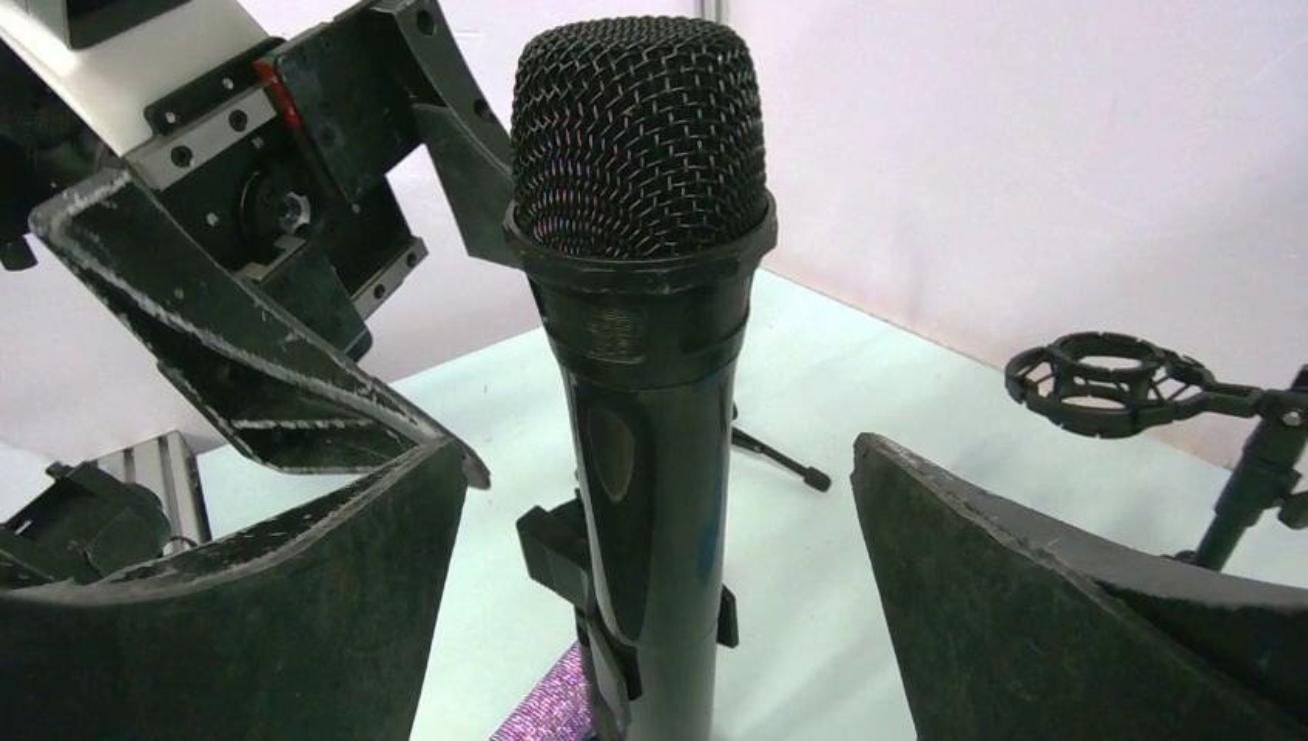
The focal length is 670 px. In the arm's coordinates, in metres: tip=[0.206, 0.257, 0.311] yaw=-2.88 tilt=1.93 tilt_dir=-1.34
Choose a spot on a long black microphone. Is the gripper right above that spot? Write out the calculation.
Long black microphone: pixel (642, 212)
Where the gripper would land: (674, 620)
Offset right in the image ≈ 0.002 m
Offset up in the image ≈ -0.019 m (measured parallel to the ground, though from here the point appears above the landing spot)
Image right, in the arm's axes = (cos(yaw), sin(yaw)) = (cos(-2.88), sin(-2.88)) = (-0.966, -0.259)
Image up, in the arm's axes = (-sin(yaw), cos(yaw)) = (0.259, -0.966)
Move = offset right × image right + offset up × image up = 0.002 × (-0.966, -0.259) + (-0.019) × (0.259, -0.966) = (-0.007, 0.018) m
New position = tip + move = (0.206, 0.257) + (-0.007, 0.018) = (0.199, 0.275) m
Length of the move = √((-0.007)² + 0.018²) = 0.019 m
Lined up (within 0.02 m)? 0.019 < 0.02, so yes
